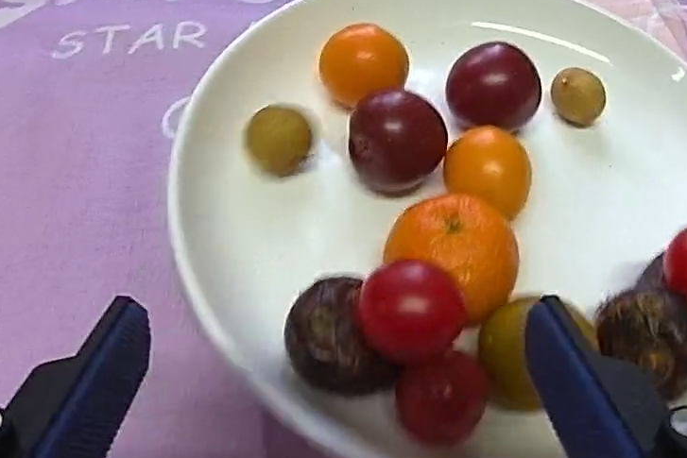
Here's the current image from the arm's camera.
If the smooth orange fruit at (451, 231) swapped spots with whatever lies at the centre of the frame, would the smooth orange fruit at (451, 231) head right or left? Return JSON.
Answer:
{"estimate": "left"}
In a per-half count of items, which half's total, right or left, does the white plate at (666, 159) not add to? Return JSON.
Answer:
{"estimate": "left"}
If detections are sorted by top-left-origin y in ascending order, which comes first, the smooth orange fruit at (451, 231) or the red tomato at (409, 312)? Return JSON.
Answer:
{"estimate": "the smooth orange fruit"}
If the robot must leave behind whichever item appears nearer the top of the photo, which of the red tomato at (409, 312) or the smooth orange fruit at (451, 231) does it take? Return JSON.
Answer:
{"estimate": "the red tomato"}
